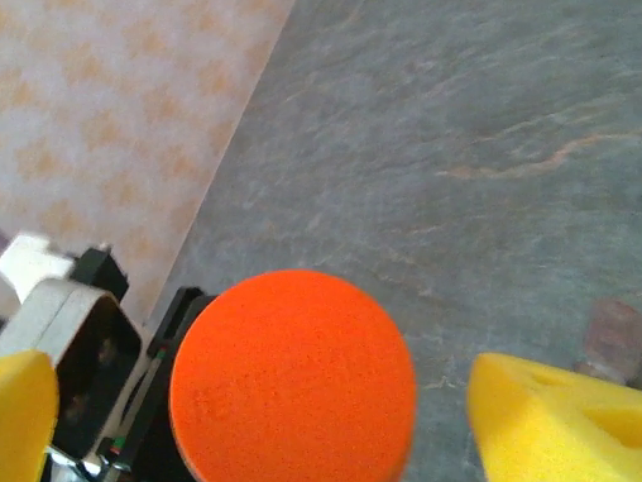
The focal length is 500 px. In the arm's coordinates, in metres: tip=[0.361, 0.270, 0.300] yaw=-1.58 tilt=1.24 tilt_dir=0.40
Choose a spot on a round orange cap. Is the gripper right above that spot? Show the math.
Round orange cap: at (293, 377)
Spot straight below the gripper: (282, 380)
Error right in the image ≈ 0.000 m
Error up in the image ≈ 0.001 m
Image right, in the arm's axes = (cos(yaw), sin(yaw)) = (cos(-1.58), sin(-1.58)) = (-0.009, -1.000)
Image up, in the arm's axes = (-sin(yaw), cos(yaw)) = (1.000, -0.009)
Move = error right × image right + error up × image up = 0.000 × (-0.009, -1.000) + 0.001 × (1.000, -0.009) = (0.001, 0.000) m
New position = tip + move = (0.361, 0.270) + (0.001, 0.000) = (0.362, 0.270) m
Length of the move = √(0.001² + 0.000²) = 0.001 m
Lined up (within 0.02 m)? 0.001 < 0.02, so yes
